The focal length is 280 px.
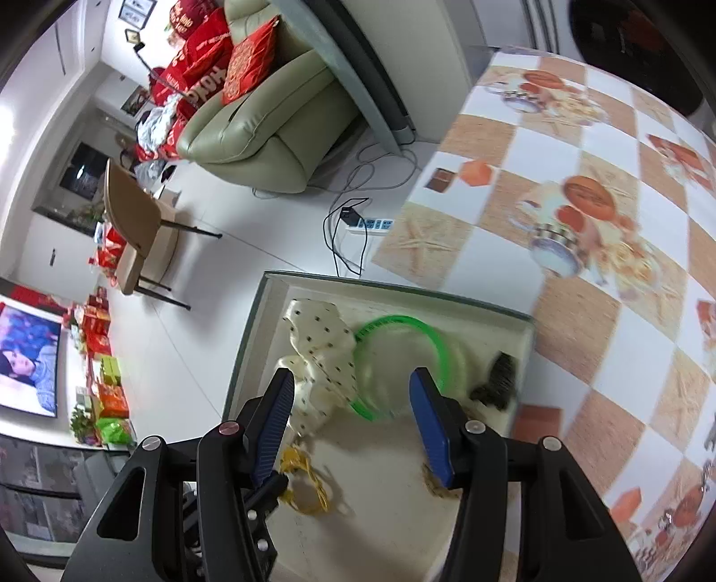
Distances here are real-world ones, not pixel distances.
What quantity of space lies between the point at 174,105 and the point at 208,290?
1777 mm

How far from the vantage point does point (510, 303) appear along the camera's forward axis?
166 mm

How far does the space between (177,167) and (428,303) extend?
3446mm

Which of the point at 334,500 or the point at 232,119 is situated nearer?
the point at 334,500

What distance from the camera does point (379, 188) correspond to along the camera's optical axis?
3.109 ft

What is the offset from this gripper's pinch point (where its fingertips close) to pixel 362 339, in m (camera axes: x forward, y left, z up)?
(0.071, -0.007, 0.012)

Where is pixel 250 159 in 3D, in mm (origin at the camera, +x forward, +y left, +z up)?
(779, 332, 487)

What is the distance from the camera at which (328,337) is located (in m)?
0.17

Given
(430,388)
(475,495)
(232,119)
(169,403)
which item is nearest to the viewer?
(475,495)

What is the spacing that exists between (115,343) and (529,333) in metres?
3.33

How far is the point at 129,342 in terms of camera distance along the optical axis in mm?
1870

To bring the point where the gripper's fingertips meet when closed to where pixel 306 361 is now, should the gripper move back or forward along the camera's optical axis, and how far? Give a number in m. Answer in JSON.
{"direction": "forward", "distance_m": 0.040}

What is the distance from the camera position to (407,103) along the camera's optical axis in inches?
29.52

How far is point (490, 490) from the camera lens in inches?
1.91

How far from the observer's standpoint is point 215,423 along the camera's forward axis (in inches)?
42.43

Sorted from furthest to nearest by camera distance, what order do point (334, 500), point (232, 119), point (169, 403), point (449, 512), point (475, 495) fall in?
point (169, 403), point (232, 119), point (334, 500), point (449, 512), point (475, 495)

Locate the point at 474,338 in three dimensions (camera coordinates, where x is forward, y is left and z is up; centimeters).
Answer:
(16.9, -8.2, -2.2)

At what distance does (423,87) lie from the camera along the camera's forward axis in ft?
2.09

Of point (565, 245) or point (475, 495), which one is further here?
point (565, 245)

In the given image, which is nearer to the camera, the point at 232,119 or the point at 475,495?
the point at 475,495

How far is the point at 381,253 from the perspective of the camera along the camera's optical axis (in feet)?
0.73

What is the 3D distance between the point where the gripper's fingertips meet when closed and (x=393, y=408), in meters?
0.07

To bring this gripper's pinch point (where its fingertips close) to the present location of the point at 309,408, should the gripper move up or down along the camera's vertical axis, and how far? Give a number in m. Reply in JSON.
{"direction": "down", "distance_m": 0.025}

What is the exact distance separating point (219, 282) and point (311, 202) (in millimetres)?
624

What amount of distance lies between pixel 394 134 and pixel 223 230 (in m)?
1.05

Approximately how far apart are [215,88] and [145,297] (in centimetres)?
167.7

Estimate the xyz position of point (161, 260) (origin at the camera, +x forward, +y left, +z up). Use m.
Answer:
(1.616, 1.355, 0.323)
